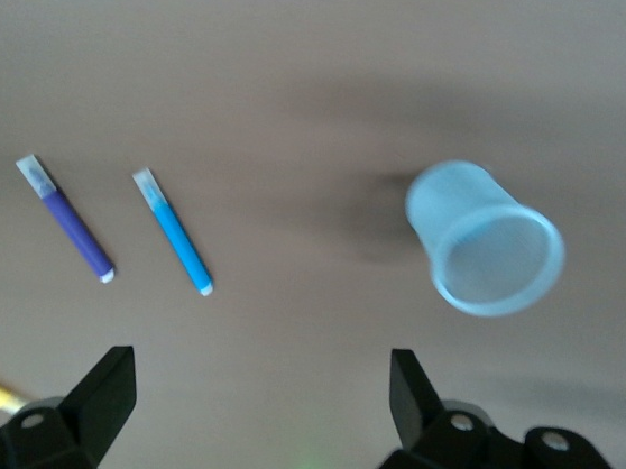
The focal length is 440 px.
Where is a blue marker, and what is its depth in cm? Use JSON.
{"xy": [163, 211], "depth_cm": 38.3}
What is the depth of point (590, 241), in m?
0.412
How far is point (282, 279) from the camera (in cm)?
42.7
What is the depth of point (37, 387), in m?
0.487
